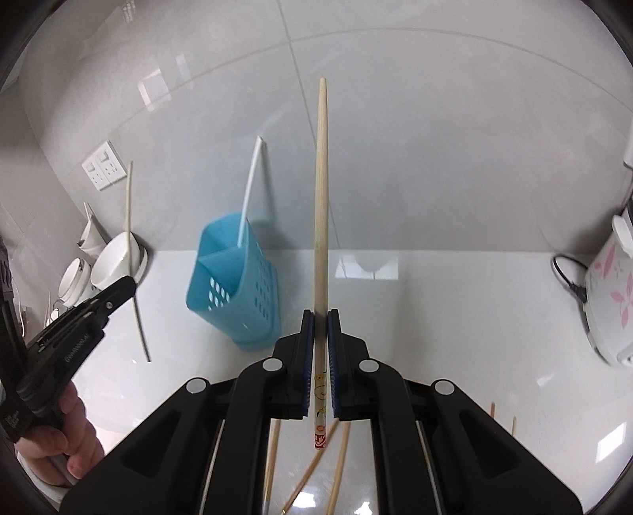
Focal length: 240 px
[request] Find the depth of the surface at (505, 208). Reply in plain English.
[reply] The distance between the camera and the surface at (505, 208) comes out to 28.7 centimeters.
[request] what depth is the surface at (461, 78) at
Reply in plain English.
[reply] Seen from the camera, the surface at (461, 78) lies at a depth of 17.4 centimeters.
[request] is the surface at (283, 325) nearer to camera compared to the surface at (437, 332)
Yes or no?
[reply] No
